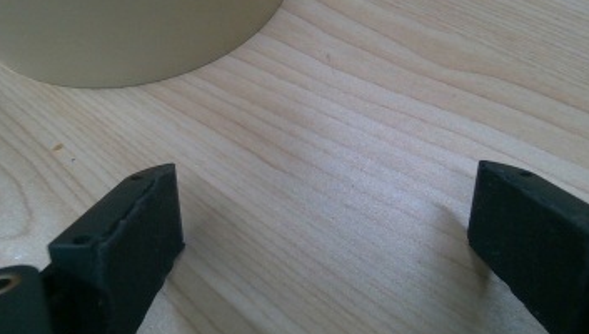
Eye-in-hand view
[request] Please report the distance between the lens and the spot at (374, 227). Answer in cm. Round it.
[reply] Roughly 10 centimeters from the viewpoint.
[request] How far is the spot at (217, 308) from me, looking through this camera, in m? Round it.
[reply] 0.09 meters or so.
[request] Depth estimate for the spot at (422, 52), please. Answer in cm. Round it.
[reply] It's roughly 13 centimeters from the lens.
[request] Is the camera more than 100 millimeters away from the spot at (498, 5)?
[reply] Yes
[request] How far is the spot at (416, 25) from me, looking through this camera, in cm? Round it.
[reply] Maybe 14 centimeters.
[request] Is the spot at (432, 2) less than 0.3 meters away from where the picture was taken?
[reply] Yes
